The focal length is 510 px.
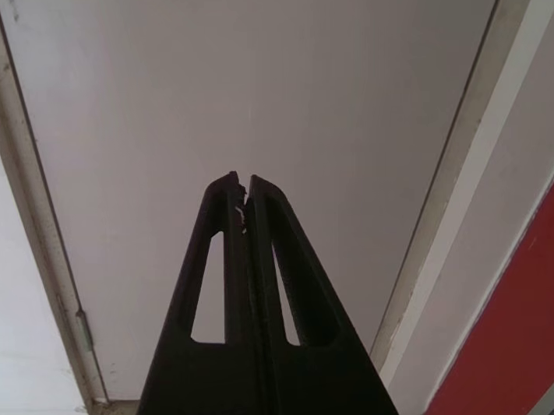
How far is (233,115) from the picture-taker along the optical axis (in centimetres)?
59.3

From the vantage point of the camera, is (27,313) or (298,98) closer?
(298,98)

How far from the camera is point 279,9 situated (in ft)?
1.717

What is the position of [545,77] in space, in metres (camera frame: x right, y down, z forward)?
(0.278, -0.137, 0.578)

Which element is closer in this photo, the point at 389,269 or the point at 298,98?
the point at 298,98

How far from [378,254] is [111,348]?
19.11 inches

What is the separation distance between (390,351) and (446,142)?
16.92 inches

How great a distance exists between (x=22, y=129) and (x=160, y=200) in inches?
7.68

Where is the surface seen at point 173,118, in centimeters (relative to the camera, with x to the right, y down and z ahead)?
(-12.3, -10.5, 58.4)

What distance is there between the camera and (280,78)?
57.1cm

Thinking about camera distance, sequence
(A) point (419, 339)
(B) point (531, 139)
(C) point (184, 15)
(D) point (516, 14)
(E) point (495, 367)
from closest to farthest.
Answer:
(C) point (184, 15) → (D) point (516, 14) → (B) point (531, 139) → (E) point (495, 367) → (A) point (419, 339)

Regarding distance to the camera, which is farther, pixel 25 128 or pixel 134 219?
pixel 134 219

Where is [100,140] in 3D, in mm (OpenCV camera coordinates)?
(-214, -82, 588)

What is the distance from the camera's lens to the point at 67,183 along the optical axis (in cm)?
62.2

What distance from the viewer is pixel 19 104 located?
0.543 metres

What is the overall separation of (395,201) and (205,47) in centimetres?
33.7

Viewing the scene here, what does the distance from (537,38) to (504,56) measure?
4.0 centimetres

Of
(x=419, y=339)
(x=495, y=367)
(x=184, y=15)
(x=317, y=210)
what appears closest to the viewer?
(x=184, y=15)

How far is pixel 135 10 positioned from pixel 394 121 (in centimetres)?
32.7

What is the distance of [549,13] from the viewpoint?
53.6cm

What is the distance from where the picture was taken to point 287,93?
1.922ft

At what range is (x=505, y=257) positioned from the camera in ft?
2.472

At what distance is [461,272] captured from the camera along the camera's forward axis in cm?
77.0
